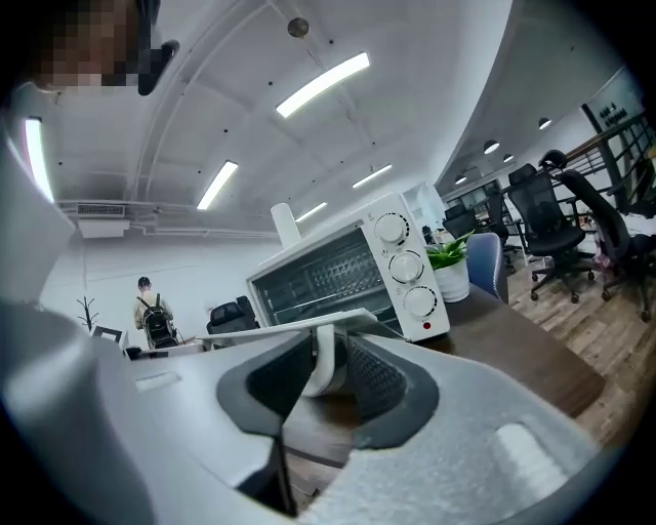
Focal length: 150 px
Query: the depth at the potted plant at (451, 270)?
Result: I'd estimate 29 cm.
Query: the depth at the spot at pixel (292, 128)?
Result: I'd estimate 237 cm.
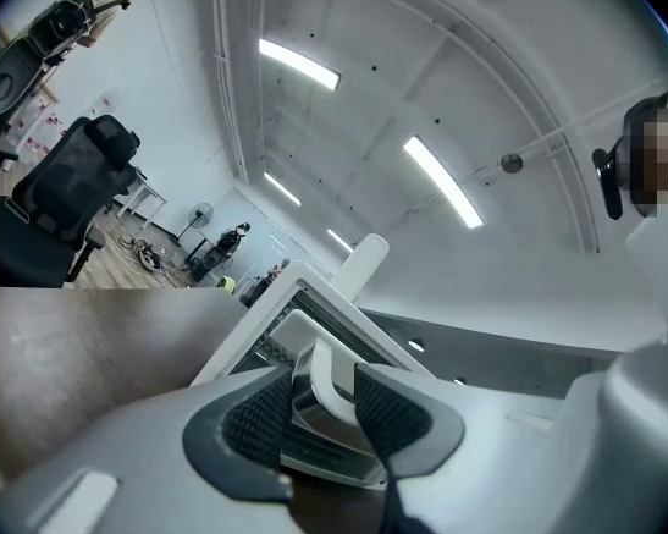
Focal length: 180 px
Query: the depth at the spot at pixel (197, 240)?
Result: I'd estimate 389 cm.
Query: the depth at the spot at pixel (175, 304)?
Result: I'd estimate 38 cm.
